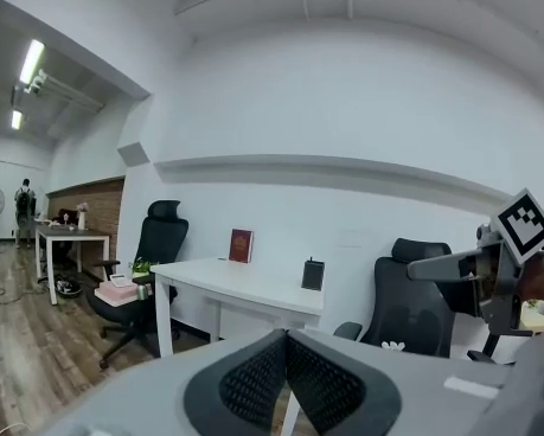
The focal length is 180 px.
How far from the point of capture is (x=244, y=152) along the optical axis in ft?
3.90

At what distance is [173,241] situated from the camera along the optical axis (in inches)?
49.15

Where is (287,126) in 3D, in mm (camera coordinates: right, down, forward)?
(94, -607, 1133)

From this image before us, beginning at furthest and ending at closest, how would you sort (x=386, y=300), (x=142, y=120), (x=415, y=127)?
(x=142, y=120) > (x=415, y=127) > (x=386, y=300)

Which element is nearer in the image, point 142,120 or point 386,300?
point 386,300

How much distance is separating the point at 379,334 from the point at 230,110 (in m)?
1.76

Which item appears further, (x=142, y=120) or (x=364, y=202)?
(x=142, y=120)

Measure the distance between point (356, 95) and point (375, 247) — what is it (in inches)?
40.30

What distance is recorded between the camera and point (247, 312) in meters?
1.20

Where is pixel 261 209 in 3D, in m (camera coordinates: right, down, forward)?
(-0.076, -0.064, 1.273)

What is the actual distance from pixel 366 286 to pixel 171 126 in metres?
2.03

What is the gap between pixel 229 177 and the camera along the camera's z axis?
4.543 ft

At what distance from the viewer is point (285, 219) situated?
121.4 cm

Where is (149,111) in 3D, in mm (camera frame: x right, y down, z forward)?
(-1069, -958, 1342)

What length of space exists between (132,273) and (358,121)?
72.49 inches

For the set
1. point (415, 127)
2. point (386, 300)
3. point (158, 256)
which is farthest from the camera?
point (158, 256)

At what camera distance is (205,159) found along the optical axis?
132.7 cm

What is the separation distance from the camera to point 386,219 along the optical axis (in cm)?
102.4

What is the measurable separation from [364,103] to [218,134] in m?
1.03

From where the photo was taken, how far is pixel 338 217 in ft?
3.66

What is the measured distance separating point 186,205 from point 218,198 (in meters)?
0.33

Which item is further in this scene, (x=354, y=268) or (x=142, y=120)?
(x=142, y=120)

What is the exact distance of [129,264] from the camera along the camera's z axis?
1105mm
